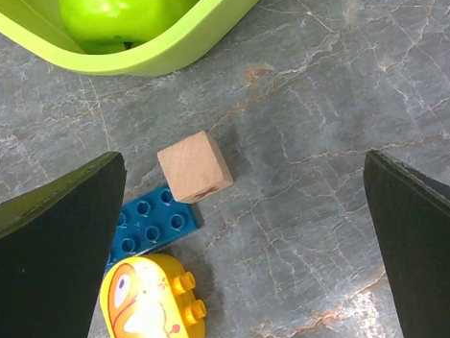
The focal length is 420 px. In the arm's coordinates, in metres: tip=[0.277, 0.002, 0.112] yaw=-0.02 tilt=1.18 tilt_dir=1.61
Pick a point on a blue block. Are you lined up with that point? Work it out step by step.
Blue block: pixel (157, 220)
Where the gripper would land if lowered vertically: (273, 190)
Gap right in the picture ~ -0.068 m
Gap up in the picture ~ -0.017 m
Picture right, in the arm's axes = (cos(yaw), sin(yaw)) = (cos(-0.02), sin(-0.02)) = (1.000, -0.020)
Picture up, in the arm's axes = (-sin(yaw), cos(yaw)) = (0.020, 1.000)
Move = gap right * picture right + gap up * picture up = -0.068 * (1.000, -0.020) + (-0.017) * (0.020, 1.000) = (-0.068, -0.016) m
Goal = tip + move = (0.277, 0.002) + (-0.068, -0.016) = (0.209, -0.014) m
Distance to move = sqrt((-0.068)**2 + (-0.016)**2) = 0.070 m
Lined up (within 0.02 m)? 0.070 >= 0.02, so no
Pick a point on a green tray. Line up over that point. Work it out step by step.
Green tray: pixel (8, 12)
Where the gripper would land if lowered vertically: (273, 190)
Gap right in the picture ~ -0.139 m
Gap up in the picture ~ 0.092 m
Picture right, in the arm's axes = (cos(yaw), sin(yaw)) = (cos(-0.02), sin(-0.02)) = (1.000, -0.020)
Picture up, in the arm's axes = (-sin(yaw), cos(yaw)) = (0.020, 1.000)
Move = gap right * picture right + gap up * picture up = -0.139 * (1.000, -0.020) + 0.092 * (0.020, 1.000) = (-0.137, 0.095) m
Goal = tip + move = (0.277, 0.002) + (-0.137, 0.095) = (0.140, 0.097) m
Distance to move = sqrt((-0.137)**2 + 0.095**2) = 0.167 m
Lined up before moving (within 0.02 m)? 0.167 >= 0.02, so no
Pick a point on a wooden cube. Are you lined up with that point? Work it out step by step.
Wooden cube: pixel (191, 160)
Where the gripper would land if lowered vertically: (273, 190)
Gap right in the picture ~ -0.042 m
Gap up in the picture ~ 0.013 m
Picture right, in the arm's axes = (cos(yaw), sin(yaw)) = (cos(-0.02), sin(-0.02)) = (1.000, -0.020)
Picture up, in the arm's axes = (-sin(yaw), cos(yaw)) = (0.020, 1.000)
Move = gap right * picture right + gap up * picture up = -0.042 * (1.000, -0.020) + 0.013 * (0.020, 1.000) = (-0.042, 0.014) m
Goal = tip + move = (0.277, 0.002) + (-0.042, 0.014) = (0.235, 0.016) m
Distance to move = sqrt((-0.042)**2 + 0.014**2) = 0.044 m
Lined up (within 0.02 m)? 0.044 >= 0.02, so no
